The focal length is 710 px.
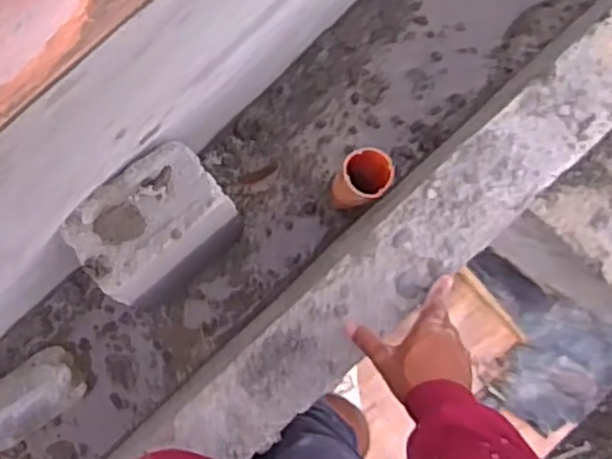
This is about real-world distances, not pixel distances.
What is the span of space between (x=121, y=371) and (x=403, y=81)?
594 millimetres

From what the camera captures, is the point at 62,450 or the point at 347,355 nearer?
the point at 347,355

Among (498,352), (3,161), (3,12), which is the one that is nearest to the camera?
(3,12)

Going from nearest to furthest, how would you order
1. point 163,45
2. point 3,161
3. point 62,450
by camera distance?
point 3,161 → point 163,45 → point 62,450

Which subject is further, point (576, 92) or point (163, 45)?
point (576, 92)

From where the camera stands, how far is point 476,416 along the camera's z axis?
63.2 centimetres

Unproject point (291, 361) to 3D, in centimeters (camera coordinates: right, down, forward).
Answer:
(-2.0, 14.1, 77.6)

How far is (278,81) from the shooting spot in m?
1.043

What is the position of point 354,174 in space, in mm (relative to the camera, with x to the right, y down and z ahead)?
(51, -65, 868)

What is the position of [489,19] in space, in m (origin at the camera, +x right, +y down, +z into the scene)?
(0.256, -0.306, 1.113)

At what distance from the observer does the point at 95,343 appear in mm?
1012

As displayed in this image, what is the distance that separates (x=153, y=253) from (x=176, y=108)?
0.164m

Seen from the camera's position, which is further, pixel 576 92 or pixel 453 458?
pixel 576 92

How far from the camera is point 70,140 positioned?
0.591 metres

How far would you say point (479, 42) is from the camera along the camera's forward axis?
110.9 cm

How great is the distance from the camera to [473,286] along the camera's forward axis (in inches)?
56.72

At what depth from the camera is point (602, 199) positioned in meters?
1.127

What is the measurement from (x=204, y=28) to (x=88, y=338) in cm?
55.5

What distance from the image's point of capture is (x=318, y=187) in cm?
107.1

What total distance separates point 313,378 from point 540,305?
799mm

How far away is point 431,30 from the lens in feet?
3.608

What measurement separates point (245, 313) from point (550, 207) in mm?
461

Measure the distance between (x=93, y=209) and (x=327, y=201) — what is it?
0.399m
